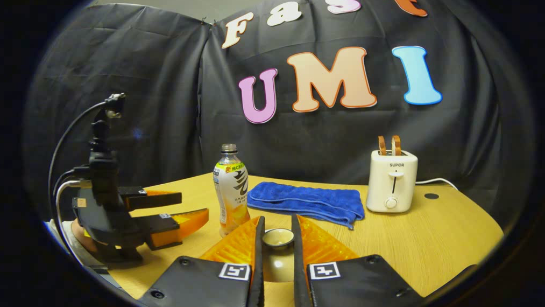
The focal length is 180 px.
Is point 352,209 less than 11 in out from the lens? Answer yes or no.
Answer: no
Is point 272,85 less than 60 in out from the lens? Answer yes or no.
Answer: yes
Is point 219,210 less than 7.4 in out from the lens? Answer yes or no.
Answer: no
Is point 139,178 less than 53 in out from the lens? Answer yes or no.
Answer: yes
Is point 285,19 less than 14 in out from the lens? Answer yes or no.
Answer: no
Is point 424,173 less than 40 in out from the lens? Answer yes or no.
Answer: yes
